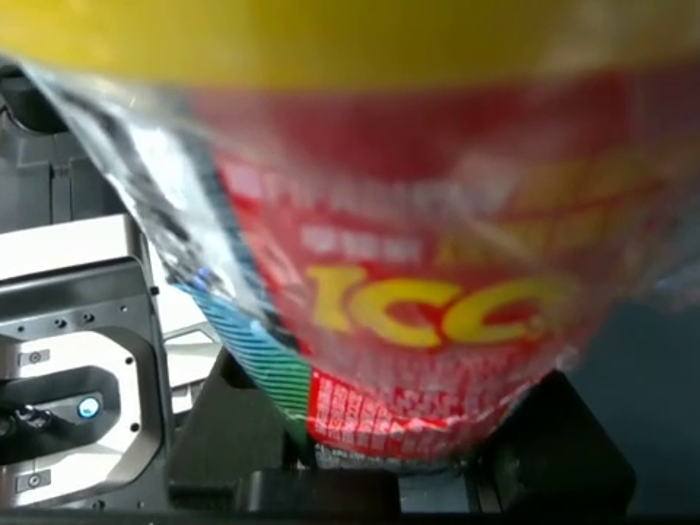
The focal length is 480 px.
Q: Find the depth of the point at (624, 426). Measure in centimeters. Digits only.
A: 23.4
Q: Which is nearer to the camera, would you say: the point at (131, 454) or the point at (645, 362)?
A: point at (645, 362)
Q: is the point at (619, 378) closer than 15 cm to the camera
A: no
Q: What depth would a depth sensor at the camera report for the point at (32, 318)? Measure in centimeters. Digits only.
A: 44.0
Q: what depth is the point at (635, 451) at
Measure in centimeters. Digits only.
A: 23.0
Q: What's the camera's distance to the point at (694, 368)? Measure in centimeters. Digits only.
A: 24.2
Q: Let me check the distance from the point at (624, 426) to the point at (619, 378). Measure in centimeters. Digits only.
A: 2.3
